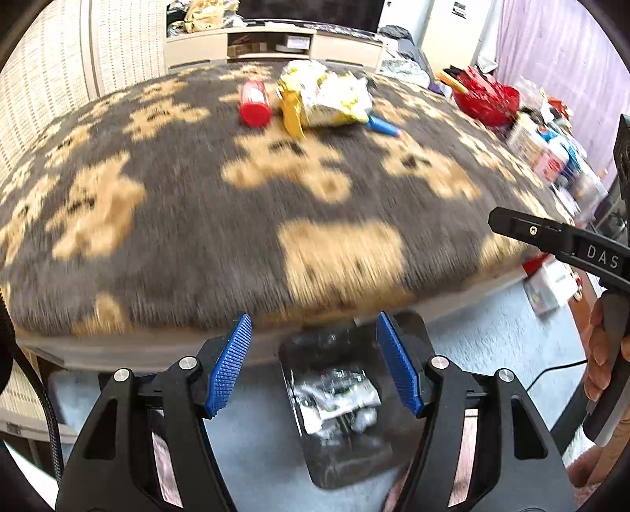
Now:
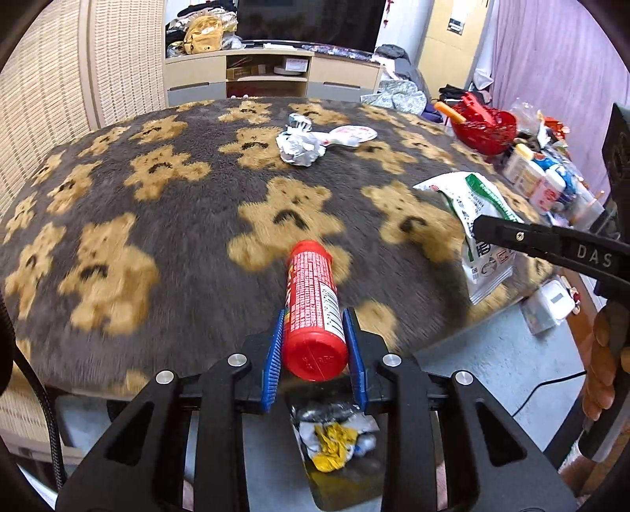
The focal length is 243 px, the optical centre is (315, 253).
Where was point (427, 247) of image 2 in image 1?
[432, 183]
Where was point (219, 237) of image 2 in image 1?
[213, 162]
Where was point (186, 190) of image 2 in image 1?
[184, 128]
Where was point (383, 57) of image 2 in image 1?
[386, 37]
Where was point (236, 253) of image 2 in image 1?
[230, 173]
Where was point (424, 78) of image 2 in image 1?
[427, 59]
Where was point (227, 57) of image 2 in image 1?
[228, 35]
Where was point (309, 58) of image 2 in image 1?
[311, 36]
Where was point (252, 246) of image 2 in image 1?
[246, 167]
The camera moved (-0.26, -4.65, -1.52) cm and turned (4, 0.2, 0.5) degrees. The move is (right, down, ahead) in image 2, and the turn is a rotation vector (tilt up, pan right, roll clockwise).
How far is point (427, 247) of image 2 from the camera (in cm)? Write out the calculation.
Same point in image 1: (432, 183)
Lens distortion: too large to triangulate
Depth by eye ≈ 22.1 cm
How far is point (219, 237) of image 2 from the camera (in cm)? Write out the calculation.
Same point in image 1: (213, 162)
Lens distortion: too large to triangulate
Depth by eye ≈ 19.1 cm
